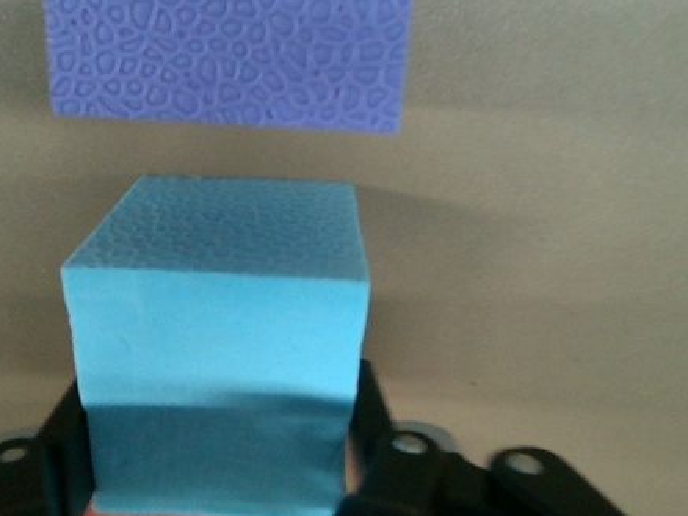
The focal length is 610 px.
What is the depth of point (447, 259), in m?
0.172
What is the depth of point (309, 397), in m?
0.128
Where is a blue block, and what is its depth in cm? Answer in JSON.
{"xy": [218, 292], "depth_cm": 12.0}
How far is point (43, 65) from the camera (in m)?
0.163
